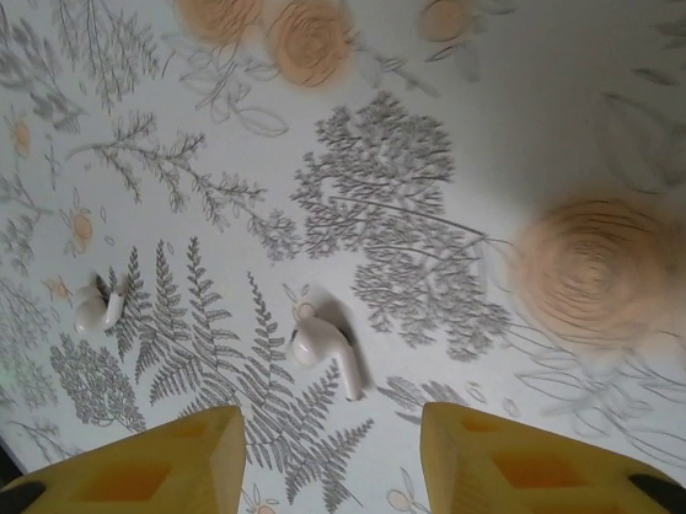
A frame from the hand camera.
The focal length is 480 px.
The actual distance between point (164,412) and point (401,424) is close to 0.12 m.
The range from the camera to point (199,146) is 0.18 m.
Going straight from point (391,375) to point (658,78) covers 0.11 m.
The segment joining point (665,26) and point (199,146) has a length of 0.14 m.
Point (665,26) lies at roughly 0.11 m from the camera.
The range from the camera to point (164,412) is 0.22 m.
